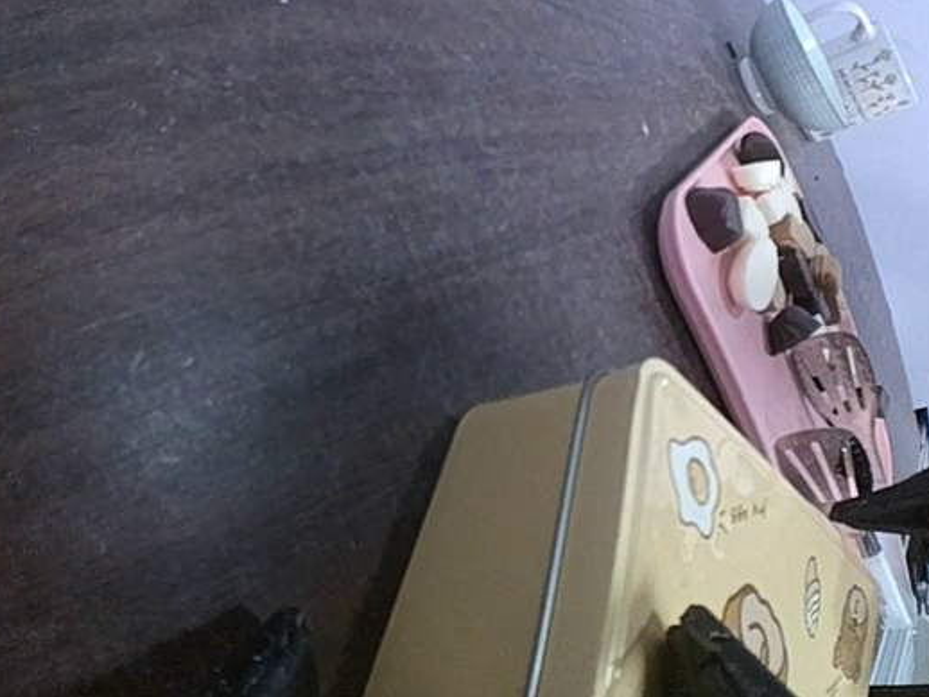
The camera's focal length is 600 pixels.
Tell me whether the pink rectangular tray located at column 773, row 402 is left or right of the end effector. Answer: Right.
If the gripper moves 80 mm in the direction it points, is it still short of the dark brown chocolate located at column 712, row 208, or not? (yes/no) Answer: Yes.
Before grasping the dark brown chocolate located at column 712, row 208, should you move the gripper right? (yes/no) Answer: Yes.
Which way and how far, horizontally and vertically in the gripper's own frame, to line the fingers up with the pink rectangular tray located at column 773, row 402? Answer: Right: 5.6 in and down: 2.3 in.
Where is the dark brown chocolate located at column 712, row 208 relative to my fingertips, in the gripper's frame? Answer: Right: 3.9 in, up: 1.3 in and forward: 7.4 in.
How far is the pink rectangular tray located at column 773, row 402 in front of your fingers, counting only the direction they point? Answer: Roughly 6.9 in.
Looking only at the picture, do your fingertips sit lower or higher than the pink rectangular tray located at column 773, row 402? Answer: Lower.
